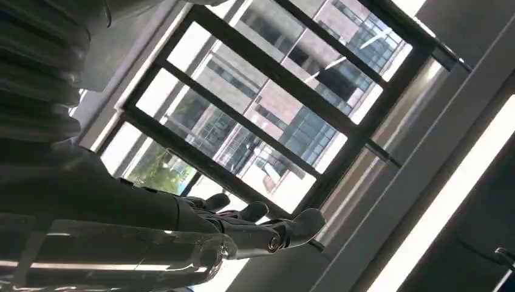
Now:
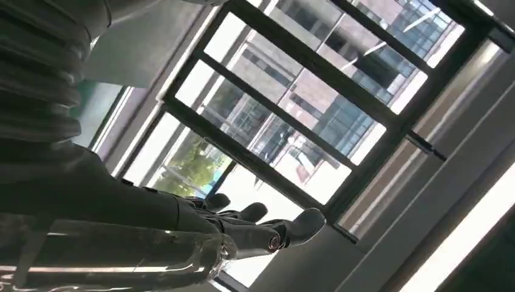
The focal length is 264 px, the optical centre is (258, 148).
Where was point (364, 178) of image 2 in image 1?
[328, 186]
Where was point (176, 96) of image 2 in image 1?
[137, 105]
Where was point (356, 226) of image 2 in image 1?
[322, 234]
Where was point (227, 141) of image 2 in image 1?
[192, 152]
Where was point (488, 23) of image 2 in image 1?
[431, 43]
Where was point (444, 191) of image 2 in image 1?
[401, 197]
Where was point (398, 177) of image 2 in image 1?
[359, 185]
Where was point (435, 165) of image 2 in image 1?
[392, 171]
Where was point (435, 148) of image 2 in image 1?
[392, 155]
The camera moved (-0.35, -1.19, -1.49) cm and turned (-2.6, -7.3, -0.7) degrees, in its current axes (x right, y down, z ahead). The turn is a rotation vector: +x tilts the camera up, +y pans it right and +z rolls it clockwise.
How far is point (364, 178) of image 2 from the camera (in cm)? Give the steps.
In image 1: (328, 186)
Lens distortion: small
With the camera's turn undone = (328, 186) rotated by (2.6, 7.3, 0.7) degrees = (365, 176)
Shift in y = 176 - 178 = -2 px, too small to triangulate
Estimated depth ≈ 255.4 cm
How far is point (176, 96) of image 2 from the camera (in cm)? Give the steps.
In image 1: (137, 105)
Lens distortion: small
With the camera's turn undone = (137, 105) rotated by (2.6, 7.3, 0.7) degrees = (175, 94)
Shift in y = 94 - 96 = -2 px, too small to triangulate
Estimated depth ≈ 261.8 cm
